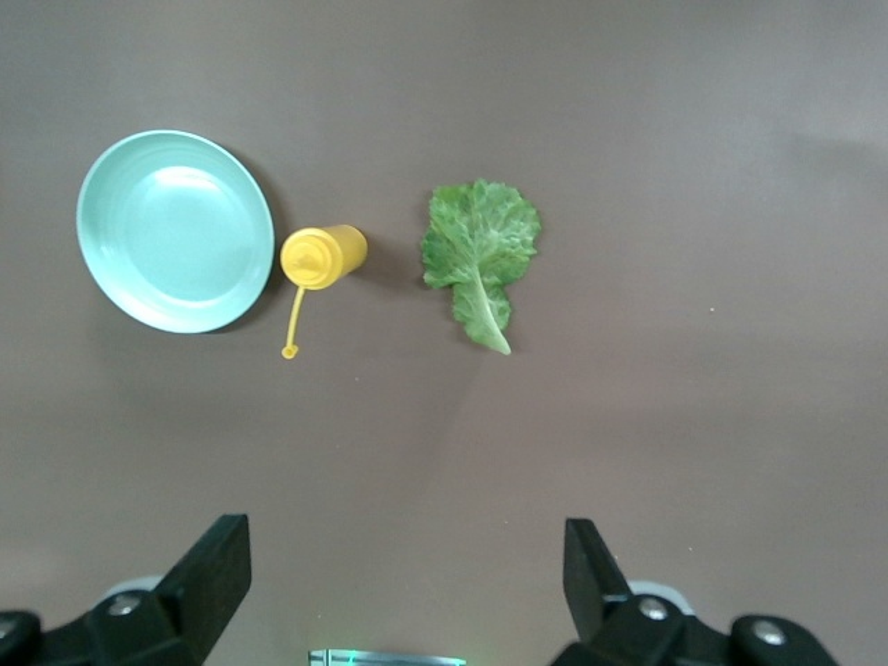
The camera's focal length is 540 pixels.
Q: Panning a tight window horizontally from the green lettuce leaf at pixel [482, 232] toward the yellow squeeze bottle at pixel [315, 255]: is that a pan to the right or left?
A: Left.
Q: Looking at a see-through print of this image from the printed side, is the green lettuce leaf at pixel [482, 232] to the left or right of the yellow squeeze bottle at pixel [315, 255]?
A: Right.
